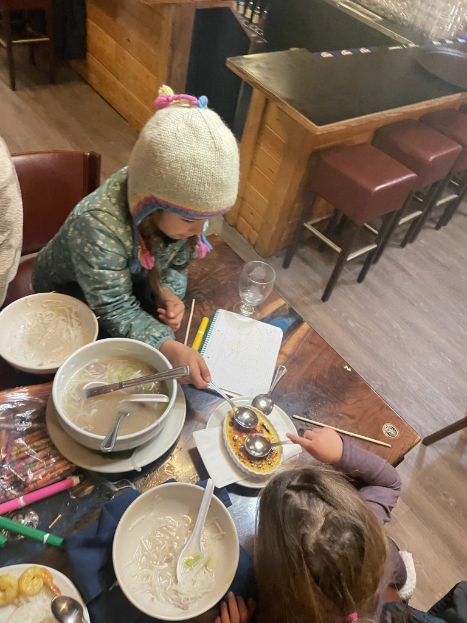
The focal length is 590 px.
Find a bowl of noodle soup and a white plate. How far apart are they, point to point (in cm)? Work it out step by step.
Bowl of noodle soup: at (163, 548), depth ≈ 82.2 cm
White plate: at (118, 463), depth ≈ 86.4 cm
Gap in the image plane ≈ 12.9 cm
Depth gap = 86.4 − 82.2 = 4.2 cm
Total distance = √(gap in the image plane² + depth gap²) = √(12.9² + 4.2²) = 13.6 cm
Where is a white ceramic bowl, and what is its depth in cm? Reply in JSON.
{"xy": [146, 521], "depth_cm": 83.3}
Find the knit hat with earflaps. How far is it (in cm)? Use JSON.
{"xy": [182, 165], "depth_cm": 92.7}
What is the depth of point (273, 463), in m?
0.94
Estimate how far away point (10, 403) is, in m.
0.90
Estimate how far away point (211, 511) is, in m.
0.84
